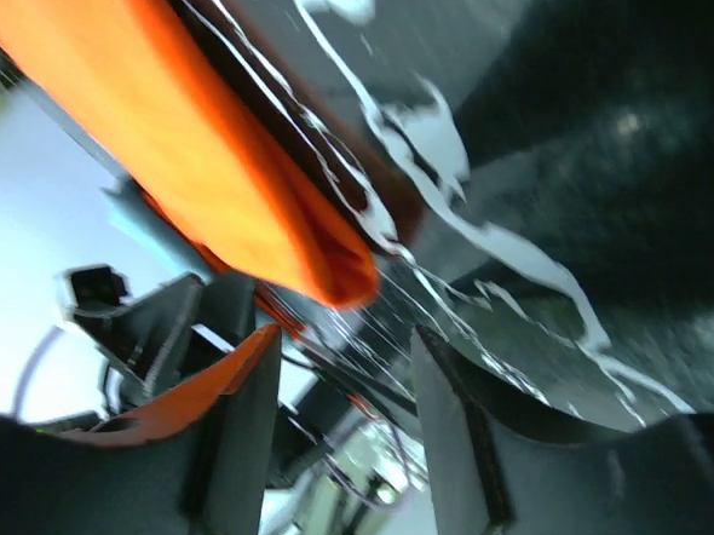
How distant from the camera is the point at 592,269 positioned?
7.7cm

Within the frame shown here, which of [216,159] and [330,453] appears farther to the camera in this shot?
[330,453]

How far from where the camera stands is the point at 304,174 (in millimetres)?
130

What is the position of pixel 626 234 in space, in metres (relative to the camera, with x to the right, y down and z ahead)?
(0.037, -0.005, 0.065)

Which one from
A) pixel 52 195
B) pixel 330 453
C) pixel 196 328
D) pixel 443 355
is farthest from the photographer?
pixel 52 195

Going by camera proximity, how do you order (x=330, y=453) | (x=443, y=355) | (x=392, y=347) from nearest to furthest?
(x=443, y=355)
(x=392, y=347)
(x=330, y=453)

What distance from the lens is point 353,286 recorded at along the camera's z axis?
14.3 cm

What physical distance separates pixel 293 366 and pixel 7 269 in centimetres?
45.0

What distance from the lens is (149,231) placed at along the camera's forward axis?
50.1 cm

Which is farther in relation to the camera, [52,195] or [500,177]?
[52,195]

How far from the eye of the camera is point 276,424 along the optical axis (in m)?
0.539

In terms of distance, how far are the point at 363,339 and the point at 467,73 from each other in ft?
0.758

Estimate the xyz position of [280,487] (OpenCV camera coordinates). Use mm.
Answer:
(-88, 250, 532)

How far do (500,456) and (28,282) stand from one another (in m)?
0.800

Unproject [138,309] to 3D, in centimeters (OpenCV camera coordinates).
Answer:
(-15.2, 2.9, 32.6)

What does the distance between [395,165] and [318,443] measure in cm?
51.2

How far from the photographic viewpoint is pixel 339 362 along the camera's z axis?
491mm

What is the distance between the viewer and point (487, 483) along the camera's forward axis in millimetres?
70

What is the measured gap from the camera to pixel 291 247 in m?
0.137

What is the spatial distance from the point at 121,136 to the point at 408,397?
257mm

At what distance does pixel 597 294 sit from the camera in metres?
0.081

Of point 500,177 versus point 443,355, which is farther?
point 443,355

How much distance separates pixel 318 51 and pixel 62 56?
0.370 ft
